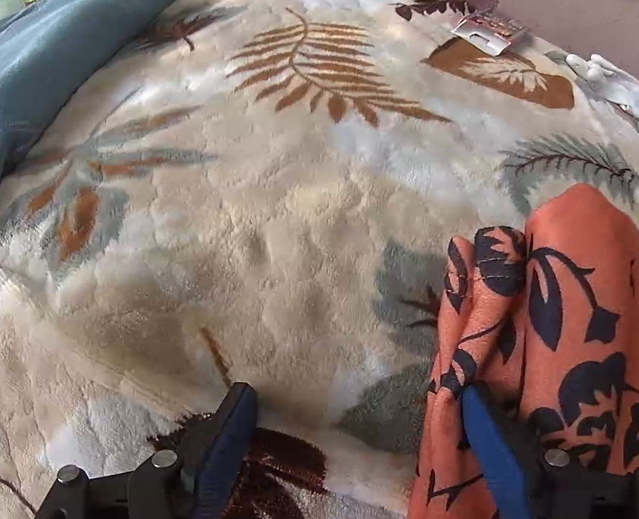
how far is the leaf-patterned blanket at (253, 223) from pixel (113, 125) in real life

13.4 centimeters

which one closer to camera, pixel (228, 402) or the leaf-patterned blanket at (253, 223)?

pixel (228, 402)

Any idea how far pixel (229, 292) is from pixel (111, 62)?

25.6 centimeters

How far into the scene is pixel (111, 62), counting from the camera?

23.2 centimeters

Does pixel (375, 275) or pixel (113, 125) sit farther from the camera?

pixel (113, 125)

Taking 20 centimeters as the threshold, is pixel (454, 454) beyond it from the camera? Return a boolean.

false

